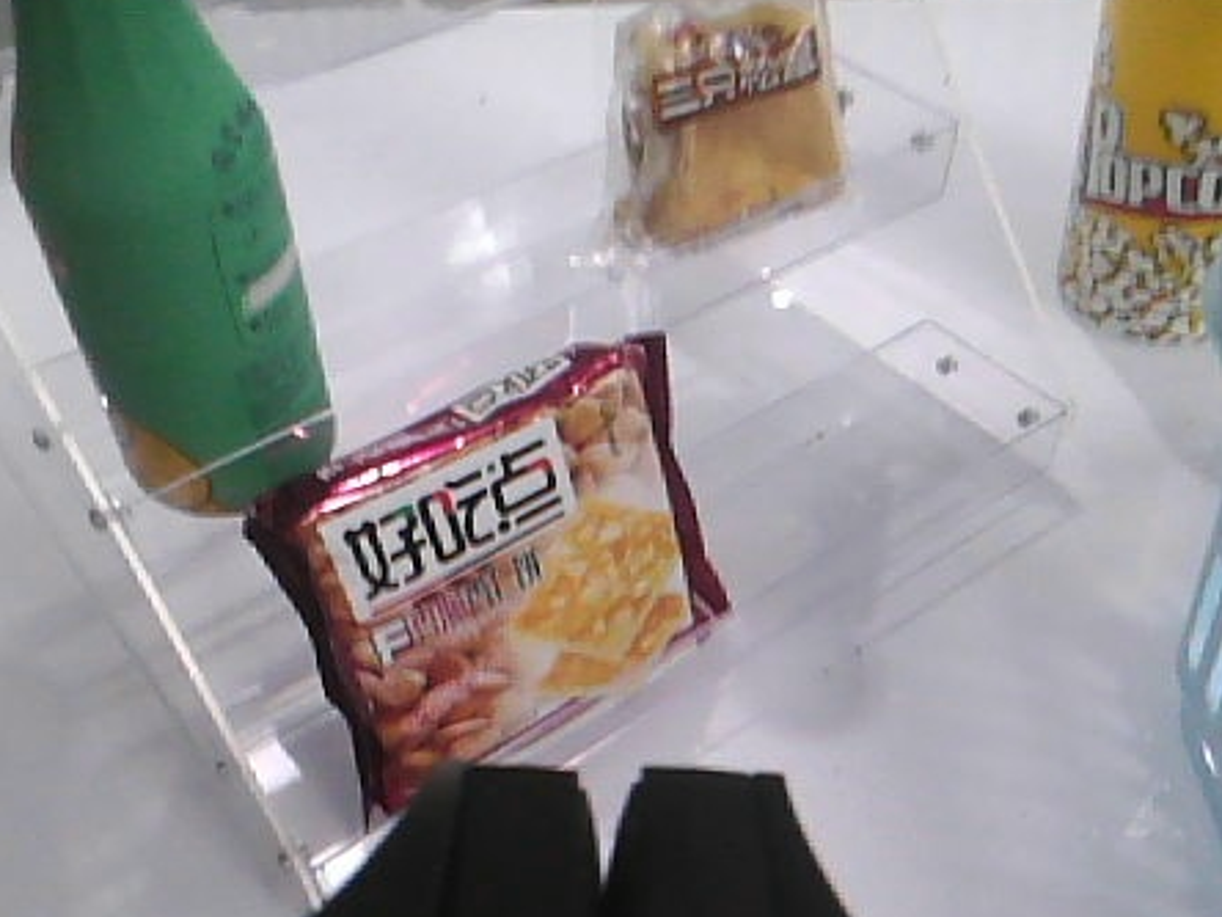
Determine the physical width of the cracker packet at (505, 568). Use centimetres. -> 13.6cm
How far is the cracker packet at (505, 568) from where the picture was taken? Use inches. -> 16.3in
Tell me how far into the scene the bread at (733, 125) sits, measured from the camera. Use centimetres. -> 46.3cm
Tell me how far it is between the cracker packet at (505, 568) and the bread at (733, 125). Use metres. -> 0.175m
